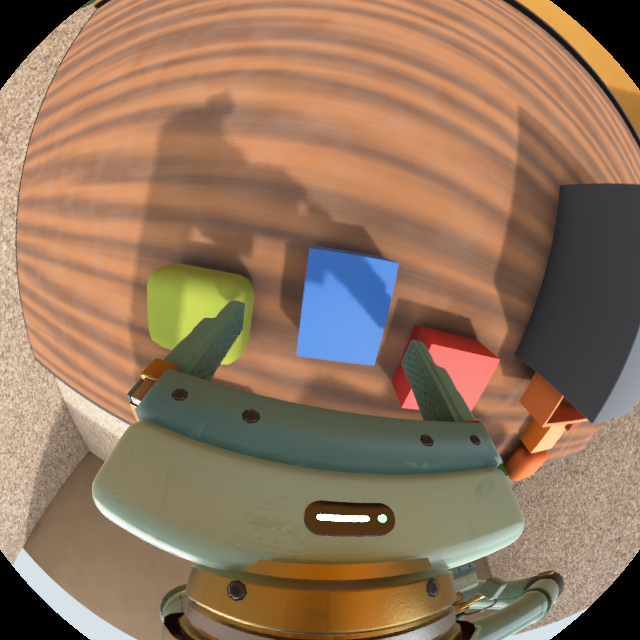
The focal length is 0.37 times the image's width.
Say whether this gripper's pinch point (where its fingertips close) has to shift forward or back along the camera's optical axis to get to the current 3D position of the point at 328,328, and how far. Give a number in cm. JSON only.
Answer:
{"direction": "forward", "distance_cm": 2.9}

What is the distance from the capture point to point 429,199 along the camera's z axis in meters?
0.18

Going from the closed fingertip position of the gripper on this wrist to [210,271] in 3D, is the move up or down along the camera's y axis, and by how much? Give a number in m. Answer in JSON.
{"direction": "up", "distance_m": 0.051}

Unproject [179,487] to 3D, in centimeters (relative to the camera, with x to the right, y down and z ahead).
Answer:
(-2.7, 3.3, 3.2)

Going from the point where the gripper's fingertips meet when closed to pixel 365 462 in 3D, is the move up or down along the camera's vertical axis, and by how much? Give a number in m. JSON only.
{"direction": "down", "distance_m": 0.025}

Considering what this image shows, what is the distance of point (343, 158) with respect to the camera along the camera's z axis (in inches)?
6.86

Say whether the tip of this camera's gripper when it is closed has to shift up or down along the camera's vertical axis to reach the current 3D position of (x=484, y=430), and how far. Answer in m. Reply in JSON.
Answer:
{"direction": "down", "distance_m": 0.030}

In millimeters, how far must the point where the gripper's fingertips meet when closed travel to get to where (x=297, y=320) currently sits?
80

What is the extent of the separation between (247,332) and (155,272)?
9.9cm

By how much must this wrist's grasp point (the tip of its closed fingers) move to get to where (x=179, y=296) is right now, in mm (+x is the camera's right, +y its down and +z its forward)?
(-116, -28, 12)

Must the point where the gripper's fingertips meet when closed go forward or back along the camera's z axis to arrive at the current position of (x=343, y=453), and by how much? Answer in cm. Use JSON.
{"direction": "back", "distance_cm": 10.1}

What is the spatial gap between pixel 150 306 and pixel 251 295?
0.09 metres

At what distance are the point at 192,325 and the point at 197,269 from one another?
0.05 meters

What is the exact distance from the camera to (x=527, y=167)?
15.6 centimetres

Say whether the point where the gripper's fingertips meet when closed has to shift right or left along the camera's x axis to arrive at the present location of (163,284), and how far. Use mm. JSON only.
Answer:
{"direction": "left", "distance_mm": 132}

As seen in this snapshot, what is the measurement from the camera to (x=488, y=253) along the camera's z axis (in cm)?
19.7

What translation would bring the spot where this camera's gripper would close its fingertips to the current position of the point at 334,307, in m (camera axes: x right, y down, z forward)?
(0.006, -0.019, 0.023)

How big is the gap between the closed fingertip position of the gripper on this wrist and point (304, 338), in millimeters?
37

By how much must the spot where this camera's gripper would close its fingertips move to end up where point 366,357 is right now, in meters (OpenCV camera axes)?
(0.033, 0.021, 0.037)

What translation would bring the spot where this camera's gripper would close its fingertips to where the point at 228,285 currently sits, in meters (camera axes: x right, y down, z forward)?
(-0.075, -0.036, 0.018)
